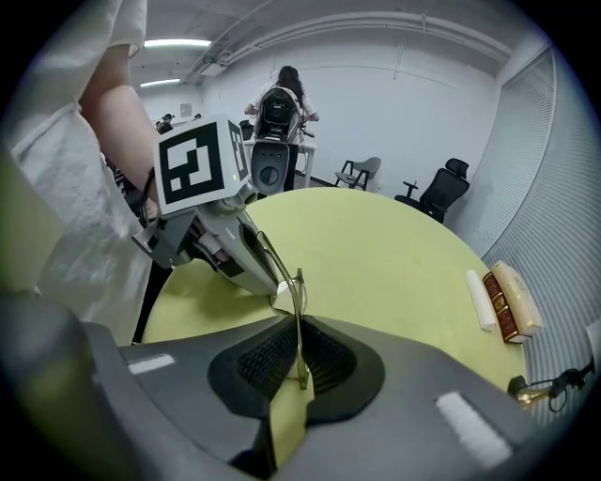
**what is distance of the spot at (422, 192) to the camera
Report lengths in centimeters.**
Approximately 154.2 cm.

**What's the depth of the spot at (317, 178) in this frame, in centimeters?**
Approximately 258.1 cm.

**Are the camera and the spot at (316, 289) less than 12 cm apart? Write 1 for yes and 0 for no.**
0

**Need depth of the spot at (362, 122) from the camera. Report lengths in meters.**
Approximately 1.624 m.

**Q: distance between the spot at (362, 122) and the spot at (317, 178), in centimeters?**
Approximately 124.5 cm.

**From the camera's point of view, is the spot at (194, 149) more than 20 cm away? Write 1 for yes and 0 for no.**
0

